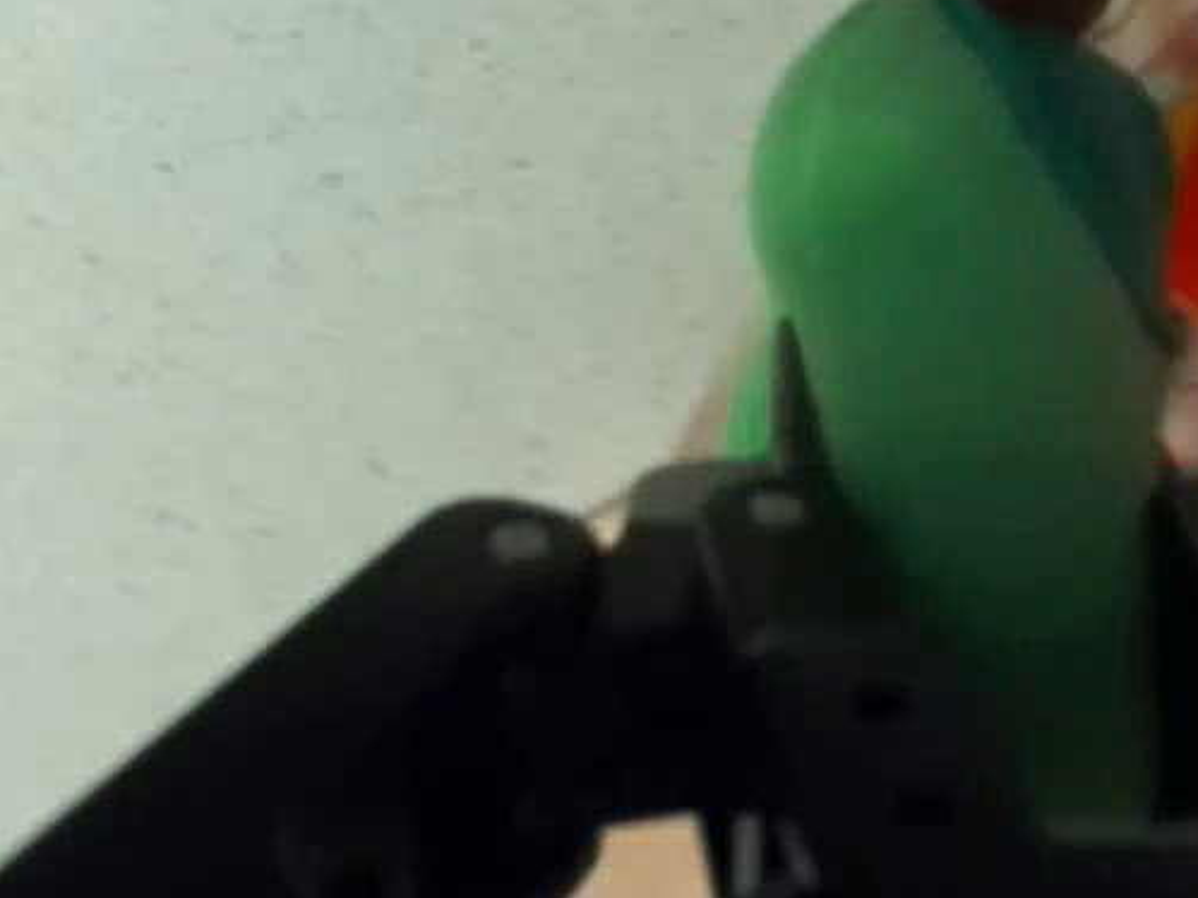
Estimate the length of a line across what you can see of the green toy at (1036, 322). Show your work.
True size: about 3.0 cm
Edges: (795, 331), (1175, 317)
Size in the image = sqrt((1175 - 795)^2 + (331 - 317)^2) = 380 px
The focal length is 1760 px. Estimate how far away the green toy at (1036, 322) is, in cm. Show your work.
Depth = focal length * true size / size in the image = 1760 * 3.0 / 380 = 13.9 cm
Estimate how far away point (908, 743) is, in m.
0.095
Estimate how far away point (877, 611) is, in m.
0.113
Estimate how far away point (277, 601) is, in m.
0.397
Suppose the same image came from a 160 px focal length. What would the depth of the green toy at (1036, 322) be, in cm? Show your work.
Depth = focal length * true size / size in the image = 160 * 3.0 / 380 = 1.3 cm
